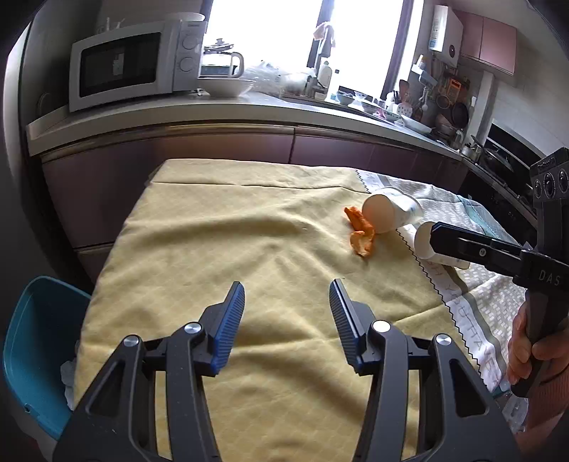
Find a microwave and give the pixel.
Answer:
(131, 67)

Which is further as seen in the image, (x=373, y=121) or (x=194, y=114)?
(x=373, y=121)

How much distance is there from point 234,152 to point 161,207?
337 mm

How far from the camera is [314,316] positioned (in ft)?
0.565

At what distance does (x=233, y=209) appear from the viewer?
26.3cm

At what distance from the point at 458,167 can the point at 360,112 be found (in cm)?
82.6

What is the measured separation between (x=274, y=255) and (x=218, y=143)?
1.297 feet

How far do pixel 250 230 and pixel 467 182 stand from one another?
5.377 ft

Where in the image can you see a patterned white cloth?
(477,295)

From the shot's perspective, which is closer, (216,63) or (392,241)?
(392,241)

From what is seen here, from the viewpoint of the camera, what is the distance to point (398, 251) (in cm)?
26.4

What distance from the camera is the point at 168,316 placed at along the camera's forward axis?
14.1 centimetres

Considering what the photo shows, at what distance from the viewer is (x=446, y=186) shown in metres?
1.226

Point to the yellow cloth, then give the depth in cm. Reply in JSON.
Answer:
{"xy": [248, 231], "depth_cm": 23.5}

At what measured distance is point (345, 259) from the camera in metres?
0.230

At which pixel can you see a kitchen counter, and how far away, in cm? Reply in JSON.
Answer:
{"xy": [213, 113], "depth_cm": 43.6}

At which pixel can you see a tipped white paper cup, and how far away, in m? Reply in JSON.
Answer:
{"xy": [389, 210], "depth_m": 0.259}

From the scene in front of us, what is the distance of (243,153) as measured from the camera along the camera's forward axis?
1.766 ft

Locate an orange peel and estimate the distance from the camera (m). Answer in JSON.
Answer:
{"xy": [361, 233], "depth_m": 0.246}

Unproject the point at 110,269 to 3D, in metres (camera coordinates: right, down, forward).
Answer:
(-0.165, 0.037, 0.154)

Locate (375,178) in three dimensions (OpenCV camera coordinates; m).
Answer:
(0.183, -0.108, 0.420)

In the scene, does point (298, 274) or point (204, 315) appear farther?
point (298, 274)

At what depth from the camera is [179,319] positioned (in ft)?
0.466
